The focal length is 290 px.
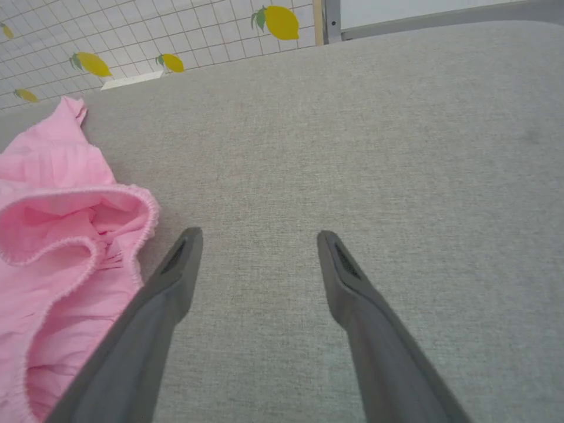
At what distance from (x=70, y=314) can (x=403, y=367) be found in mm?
174

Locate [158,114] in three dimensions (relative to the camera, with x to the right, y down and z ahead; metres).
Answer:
(-0.127, -0.100, 0.287)

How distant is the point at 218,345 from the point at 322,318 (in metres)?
0.06

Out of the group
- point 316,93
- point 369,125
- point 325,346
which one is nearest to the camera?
point 325,346

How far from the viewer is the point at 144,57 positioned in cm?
75.8

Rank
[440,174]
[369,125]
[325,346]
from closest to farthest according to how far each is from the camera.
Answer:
[325,346] → [440,174] → [369,125]

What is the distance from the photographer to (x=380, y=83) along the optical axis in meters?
0.26

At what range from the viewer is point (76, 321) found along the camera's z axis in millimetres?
153

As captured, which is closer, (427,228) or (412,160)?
(427,228)

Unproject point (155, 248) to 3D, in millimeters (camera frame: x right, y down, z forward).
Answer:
(-85, 25, 188)

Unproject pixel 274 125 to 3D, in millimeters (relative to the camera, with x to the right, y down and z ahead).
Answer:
(-7, -71, 241)

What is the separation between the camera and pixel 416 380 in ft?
0.20

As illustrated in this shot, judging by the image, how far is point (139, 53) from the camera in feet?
2.45

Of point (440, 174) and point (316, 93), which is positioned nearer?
point (440, 174)

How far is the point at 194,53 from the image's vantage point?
0.75m

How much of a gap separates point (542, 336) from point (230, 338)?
146 mm

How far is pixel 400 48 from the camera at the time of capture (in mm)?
292

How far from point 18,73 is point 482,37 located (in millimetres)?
1156

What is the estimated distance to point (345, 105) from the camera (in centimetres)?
24.5

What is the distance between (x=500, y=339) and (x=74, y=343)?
212 millimetres

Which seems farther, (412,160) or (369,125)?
(369,125)

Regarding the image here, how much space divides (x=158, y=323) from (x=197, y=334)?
3.83 inches

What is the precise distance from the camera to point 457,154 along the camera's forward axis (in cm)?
20.2
